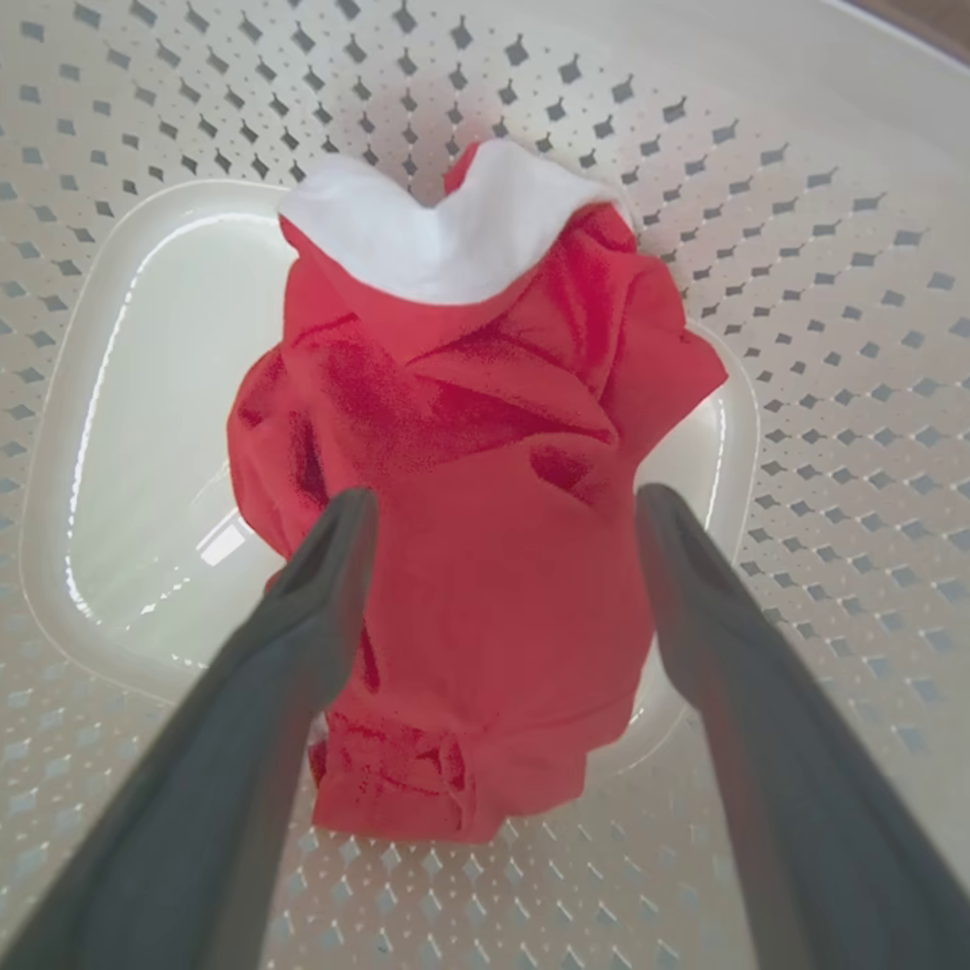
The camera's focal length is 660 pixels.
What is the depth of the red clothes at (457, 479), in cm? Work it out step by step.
Actual span ≈ 20.7 cm
Edge pixels: (372, 836), (535, 154)
Apparent span = sqrt((535 - 372)^2 + (836 - 154)^2) = 701 px
Distance = focal length * actual span / apparent span = 660 * 20.7 / 701 = 19.5 cm
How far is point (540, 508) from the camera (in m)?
0.187
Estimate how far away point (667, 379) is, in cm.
21.6
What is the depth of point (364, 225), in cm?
16.8
